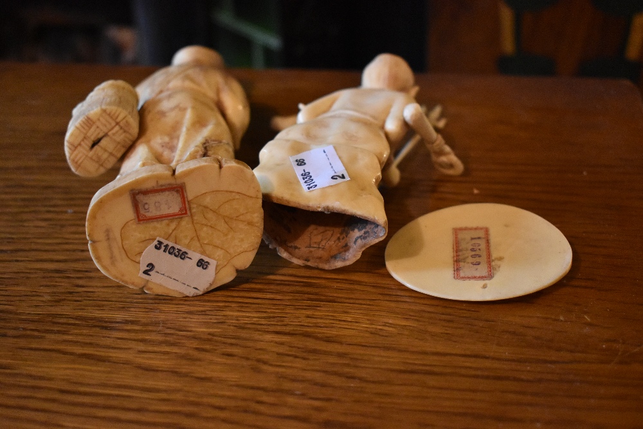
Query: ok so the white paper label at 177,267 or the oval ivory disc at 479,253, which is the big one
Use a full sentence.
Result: Comparing the real dimensions of the white paper label at 177,267 and the oval ivory disc at 479,253, the bigger is the oval ivory disc.
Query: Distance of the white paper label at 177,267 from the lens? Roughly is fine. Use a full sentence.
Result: The white paper label at 177,267 is at a depth of 10 inches.
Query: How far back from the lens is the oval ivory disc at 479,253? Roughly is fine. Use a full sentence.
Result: The oval ivory disc at 479,253 has a depth from the camera of 11 inches.
